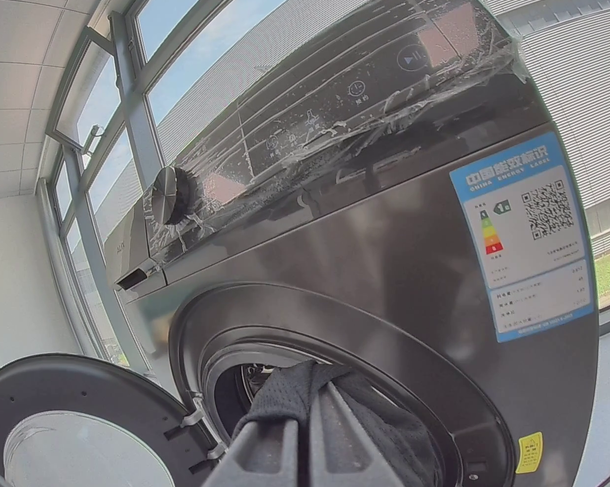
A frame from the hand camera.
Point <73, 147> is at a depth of 82 in.
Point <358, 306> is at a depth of 7 in.
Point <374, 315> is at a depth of 7 in.
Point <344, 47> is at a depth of 5 in.
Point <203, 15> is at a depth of 42 in.
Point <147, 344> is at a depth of 15 in.
